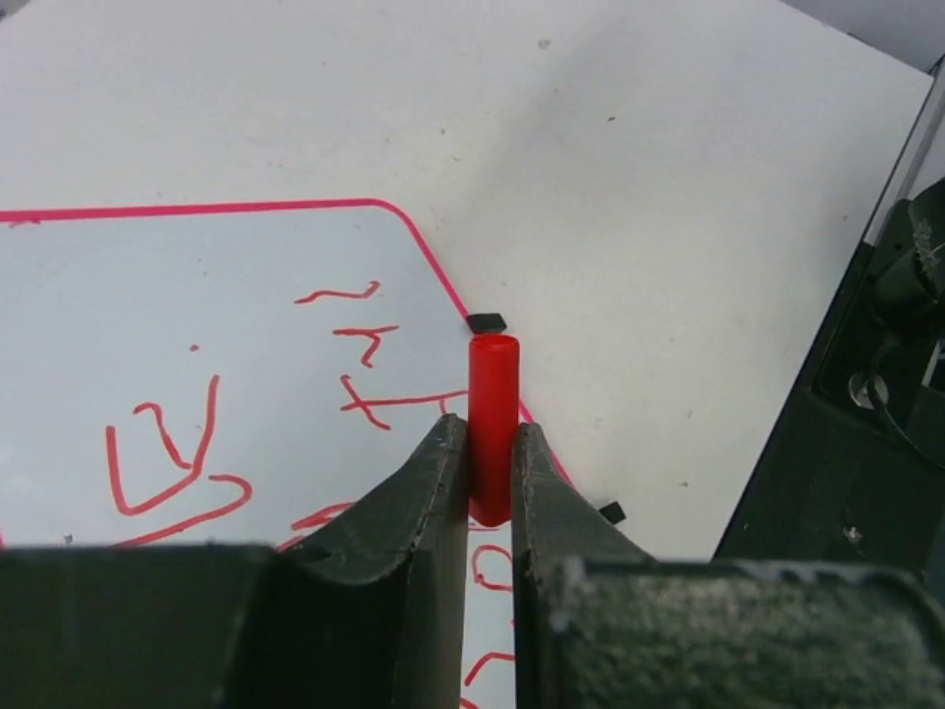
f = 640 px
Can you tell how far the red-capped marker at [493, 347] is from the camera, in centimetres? Roughly 12.8 cm from the viewpoint.
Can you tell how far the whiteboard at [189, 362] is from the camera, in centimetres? Roughly 30.6 cm from the viewpoint.
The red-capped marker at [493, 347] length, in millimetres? 42 mm or so.
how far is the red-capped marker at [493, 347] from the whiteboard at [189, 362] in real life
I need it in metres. About 0.235 m, straight-line.
